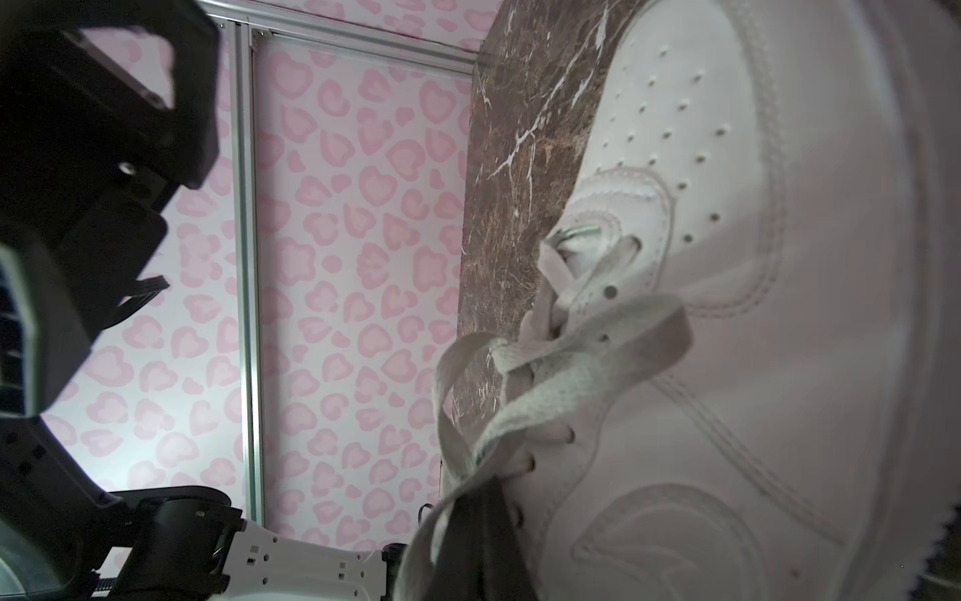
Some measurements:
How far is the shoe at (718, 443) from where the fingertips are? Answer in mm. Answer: About 62 millimetres from the shoe at (718, 443).
